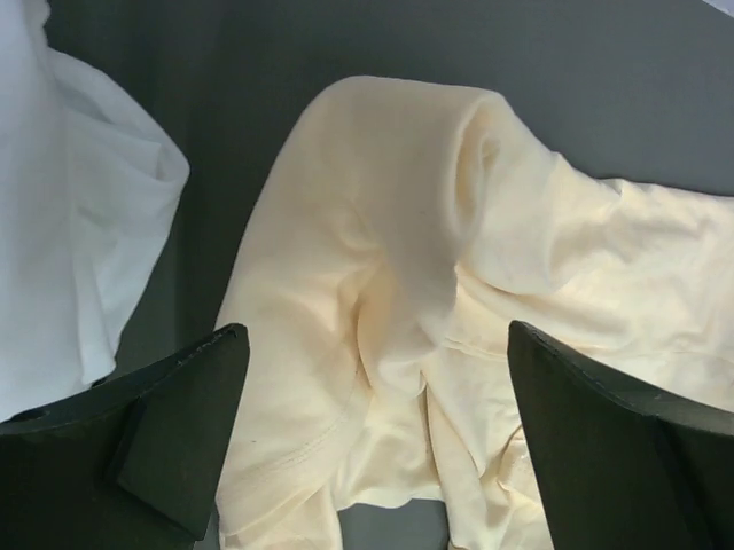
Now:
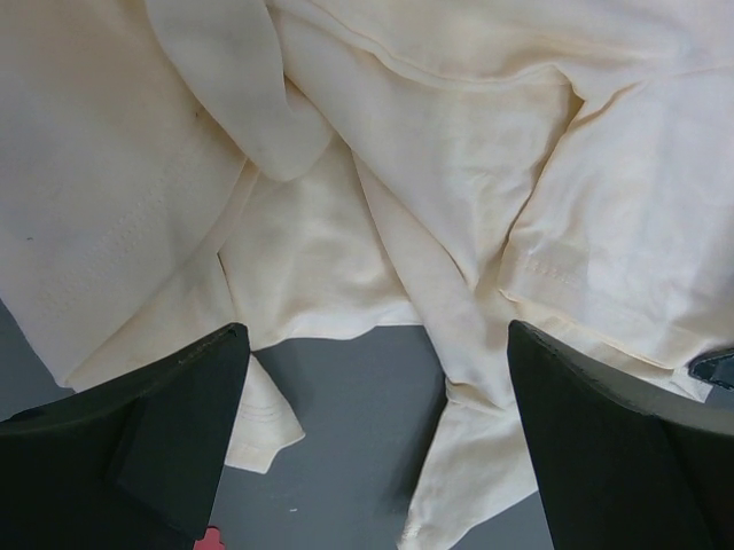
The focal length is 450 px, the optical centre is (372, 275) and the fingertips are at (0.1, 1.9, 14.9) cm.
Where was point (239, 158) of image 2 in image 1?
[370, 396]
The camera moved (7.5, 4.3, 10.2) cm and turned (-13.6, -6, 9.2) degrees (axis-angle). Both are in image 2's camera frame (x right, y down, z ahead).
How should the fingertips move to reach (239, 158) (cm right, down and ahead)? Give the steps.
In image 1: (370, 396)
Lens distortion: small
Corrected for the turn = (370, 396) rotated by (13.6, 6, -9.2) degrees = (427, 282)
Parallax in x = 427 - 239 = 188 px
Pixels from centre = 427 - 372 = 55 px
Depth = (focal length * move right - pixels from centre * move ahead) / parallax = (450 * 7.5 - 55 * 10.2) / 188 = (3375 - 561) / 188 = 2814 / 188 = 15.0 cm
Right of the camera = (x - centre x) * depth / focal length = (239 - 372) * 15.0 / 450 = -4.4 cm
Down from the camera = (y - centre y) * depth / focal length = (158 - 275) * 15.0 / 450 = -3.9 cm
From the fingertips = (right, down, depth) - fingertips = (-4.4, -3.9, 15.0) - (0.1, 1.9, 14.9) = (-4.5, -5.8, 0.1) cm
If I closed now, would that point be between the fingertips? no
